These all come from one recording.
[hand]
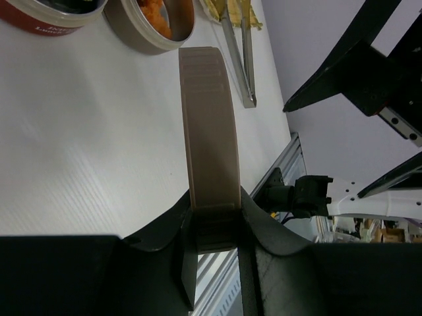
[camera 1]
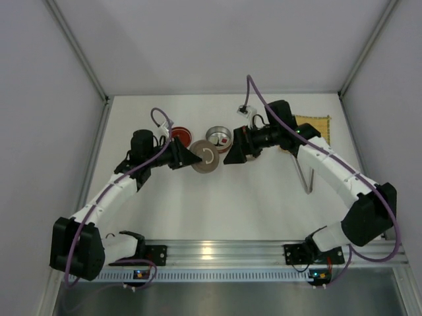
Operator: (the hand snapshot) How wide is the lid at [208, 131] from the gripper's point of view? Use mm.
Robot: 20 mm
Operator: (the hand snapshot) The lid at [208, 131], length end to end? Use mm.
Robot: 95 mm
